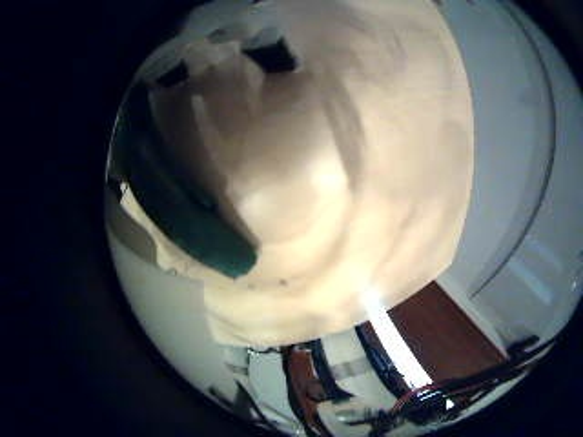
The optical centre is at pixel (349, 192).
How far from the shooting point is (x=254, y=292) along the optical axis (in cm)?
10.0

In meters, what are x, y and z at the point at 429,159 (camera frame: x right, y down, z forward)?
(0.070, -0.029, 0.109)

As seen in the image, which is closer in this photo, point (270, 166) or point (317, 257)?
point (270, 166)

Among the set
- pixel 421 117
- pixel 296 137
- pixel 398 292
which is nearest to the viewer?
pixel 296 137

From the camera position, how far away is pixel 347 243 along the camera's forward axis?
111 millimetres

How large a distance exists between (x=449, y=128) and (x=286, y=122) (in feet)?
0.449

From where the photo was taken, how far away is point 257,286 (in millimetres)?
99

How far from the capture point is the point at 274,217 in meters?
0.083

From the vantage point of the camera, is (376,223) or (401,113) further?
(376,223)

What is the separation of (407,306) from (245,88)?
1.757m

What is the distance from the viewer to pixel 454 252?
8.92 inches

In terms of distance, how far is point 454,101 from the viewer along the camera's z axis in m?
0.097

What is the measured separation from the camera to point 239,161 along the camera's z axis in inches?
2.50

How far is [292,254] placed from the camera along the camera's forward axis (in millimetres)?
98

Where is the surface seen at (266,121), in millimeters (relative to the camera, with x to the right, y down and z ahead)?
(-45, -39, 62)

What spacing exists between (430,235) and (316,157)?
16.5cm

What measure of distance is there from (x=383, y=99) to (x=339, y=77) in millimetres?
31

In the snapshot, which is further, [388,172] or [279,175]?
[388,172]

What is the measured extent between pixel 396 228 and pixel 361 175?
67 millimetres

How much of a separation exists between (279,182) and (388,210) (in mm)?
86

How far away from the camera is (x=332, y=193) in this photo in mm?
91

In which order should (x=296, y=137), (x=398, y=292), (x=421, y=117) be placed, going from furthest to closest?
(x=398, y=292), (x=421, y=117), (x=296, y=137)

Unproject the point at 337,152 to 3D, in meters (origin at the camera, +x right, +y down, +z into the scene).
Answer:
(-0.008, -0.025, 0.082)
